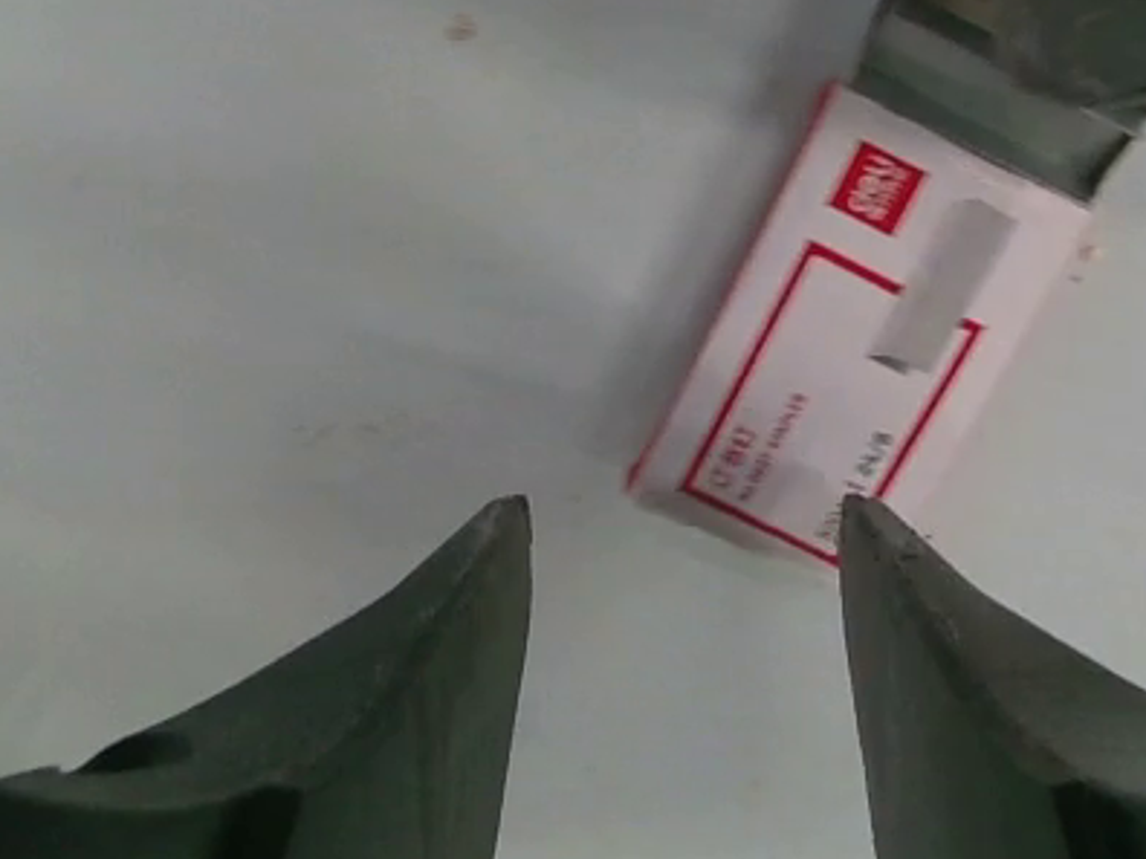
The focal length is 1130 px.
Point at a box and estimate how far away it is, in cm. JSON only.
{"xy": [907, 258], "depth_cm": 14.9}
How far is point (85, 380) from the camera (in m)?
0.184
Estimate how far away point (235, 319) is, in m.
0.177
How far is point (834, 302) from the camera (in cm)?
15.2
